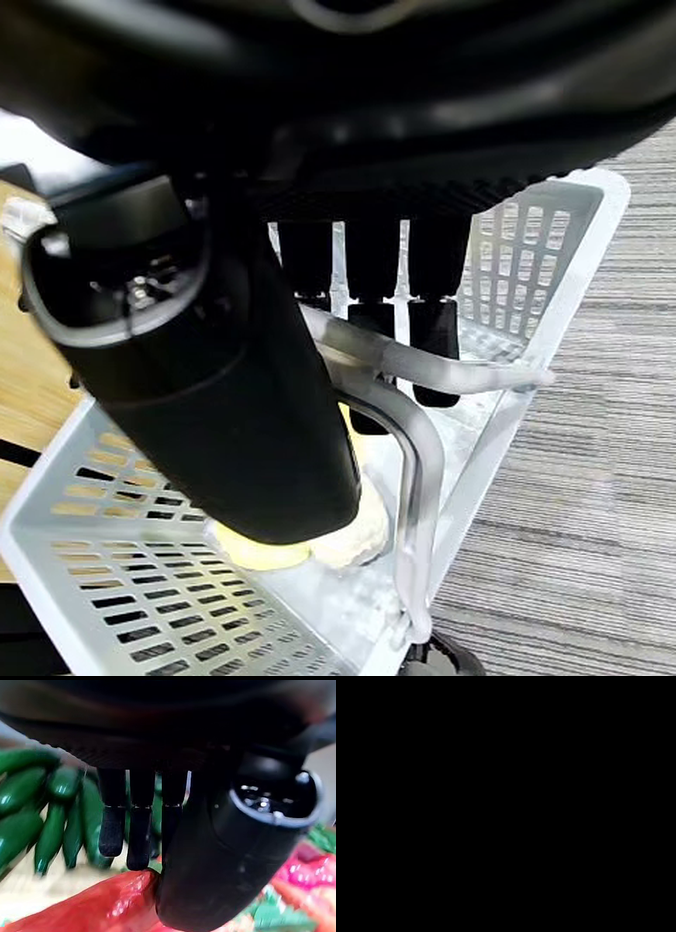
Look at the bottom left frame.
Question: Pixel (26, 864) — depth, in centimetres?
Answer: About 24.5 cm from the camera.

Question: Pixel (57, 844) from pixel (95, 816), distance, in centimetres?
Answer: I'd say 7.3 cm.

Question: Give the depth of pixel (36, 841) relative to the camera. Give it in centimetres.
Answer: About 27.1 cm.

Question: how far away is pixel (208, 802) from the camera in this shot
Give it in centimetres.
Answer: I'd estimate 5.8 cm.

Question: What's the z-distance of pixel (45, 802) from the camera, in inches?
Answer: About 12.9 in.

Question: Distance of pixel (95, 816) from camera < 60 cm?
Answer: Yes.

